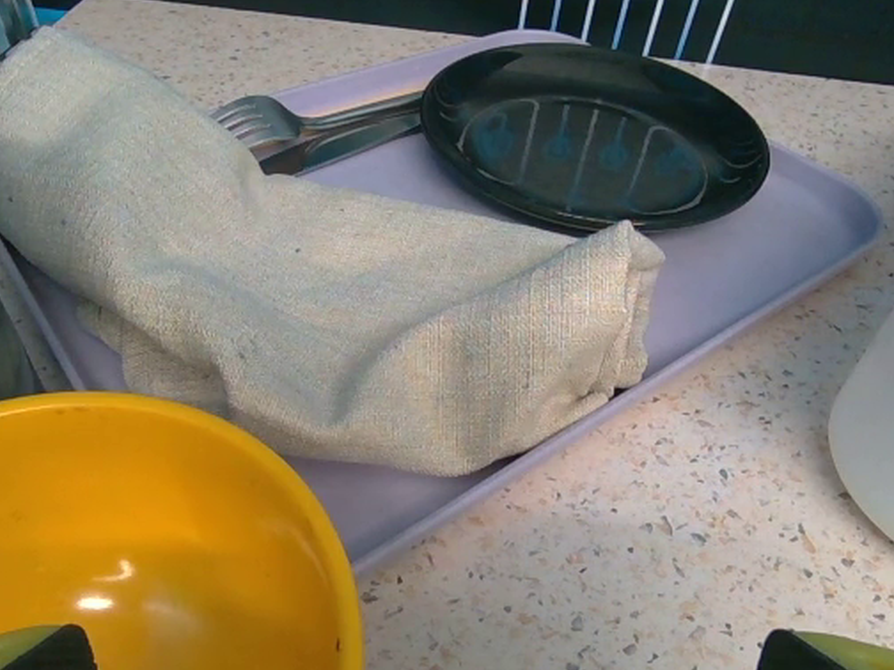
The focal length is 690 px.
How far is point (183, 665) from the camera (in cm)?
15.2
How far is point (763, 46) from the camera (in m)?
0.39
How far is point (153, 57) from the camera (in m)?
0.36
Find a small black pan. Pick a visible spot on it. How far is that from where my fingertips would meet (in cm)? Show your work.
Where the fingertips would meet: at (424, 667), depth ~ 9.3 cm
Small black pan: at (586, 139), depth ~ 30.4 cm
Forward = object depth - fingertip depth = 30.4 - 9.3 = 21.1 cm
Right of the fingertips ~ 7.4 cm
Down from the fingertips ~ -15.6 cm
Straight-line distance = sqrt(forward**2 + right**2 + down**2) = sqrt(21.1**2 + 7.4**2 + (-15.6)**2) = 27.3 cm
